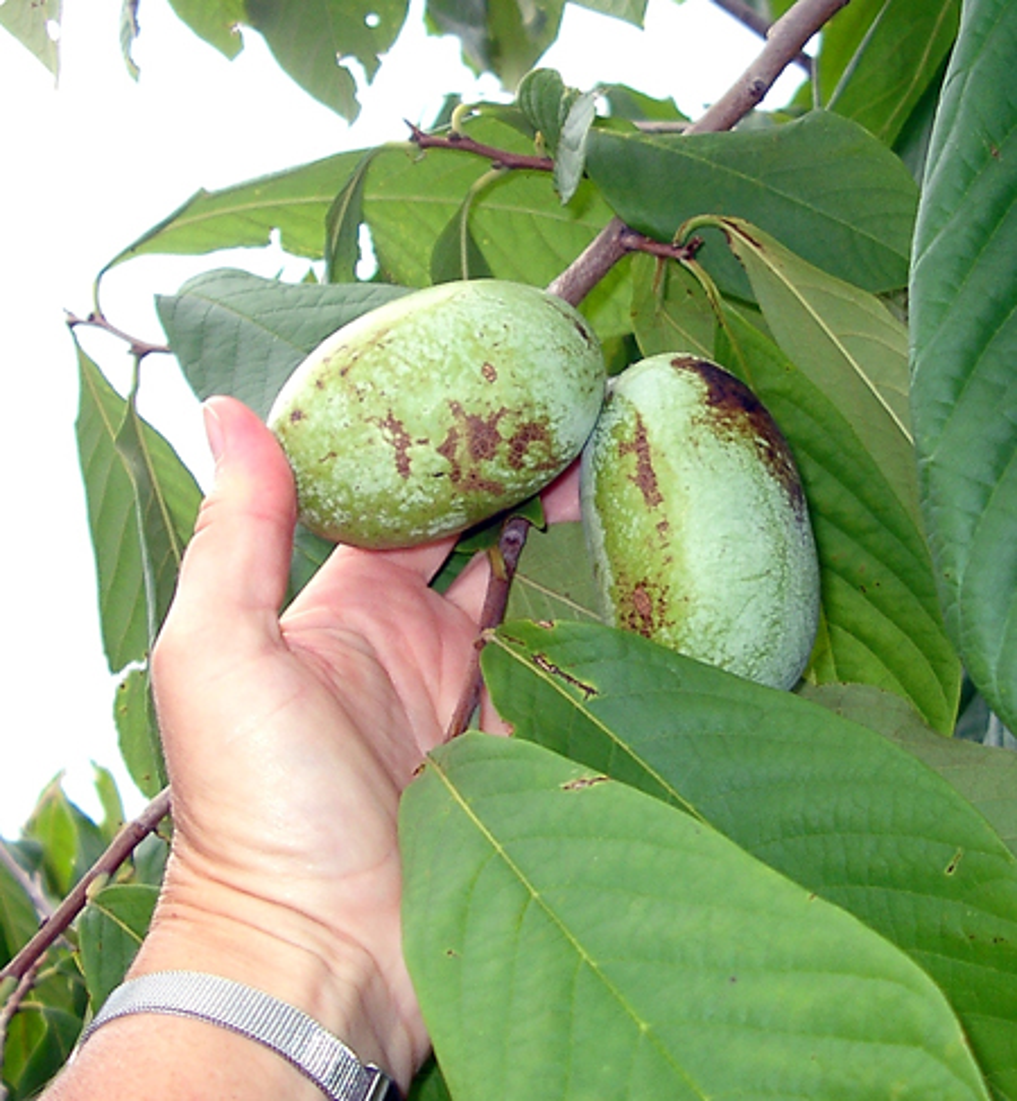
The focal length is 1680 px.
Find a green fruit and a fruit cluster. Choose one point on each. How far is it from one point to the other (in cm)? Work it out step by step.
Green fruit: at (439, 412), depth ≈ 45.1 cm
Fruit cluster: at (523, 421), depth ≈ 45.9 cm
Offset in the image plane ≈ 2.3 cm
Depth offset = 45.9 - 45.1 = 0.8 cm
Distance = √(offset in the image plane² + depth offset²) = √(2.3² + 0.8²) = 2.4 cm
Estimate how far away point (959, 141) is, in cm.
38.9
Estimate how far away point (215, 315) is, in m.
0.56
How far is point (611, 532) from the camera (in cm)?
47.6
